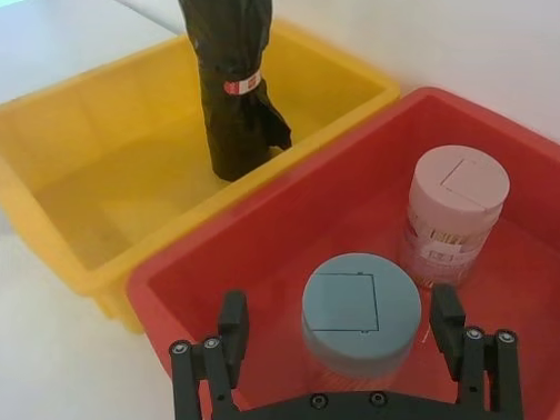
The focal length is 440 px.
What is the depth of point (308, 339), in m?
0.179
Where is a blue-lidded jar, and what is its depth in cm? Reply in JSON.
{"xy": [361, 312], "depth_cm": 17.4}
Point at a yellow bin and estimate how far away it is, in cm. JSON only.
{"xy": [98, 129], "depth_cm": 33.9}
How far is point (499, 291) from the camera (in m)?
0.272
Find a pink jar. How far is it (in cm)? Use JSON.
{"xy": [457, 207], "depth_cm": 21.8}
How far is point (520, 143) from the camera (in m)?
0.275
